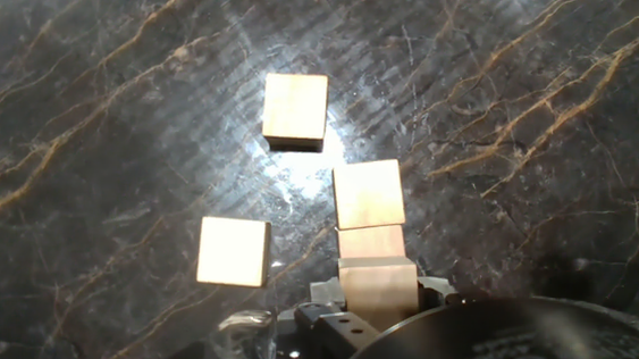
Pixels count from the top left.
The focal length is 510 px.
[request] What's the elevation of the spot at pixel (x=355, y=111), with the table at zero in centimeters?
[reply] 0.0 cm.
